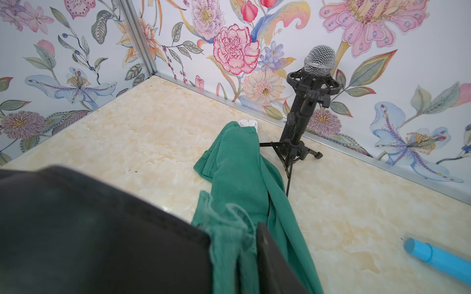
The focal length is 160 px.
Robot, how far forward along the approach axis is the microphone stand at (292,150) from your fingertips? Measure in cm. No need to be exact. approx. 23 cm
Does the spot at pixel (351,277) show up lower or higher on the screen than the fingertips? lower
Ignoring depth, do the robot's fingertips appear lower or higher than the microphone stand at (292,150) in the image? lower
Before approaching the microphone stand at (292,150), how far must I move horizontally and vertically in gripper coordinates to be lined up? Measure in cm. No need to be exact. 12 cm right / 8 cm down
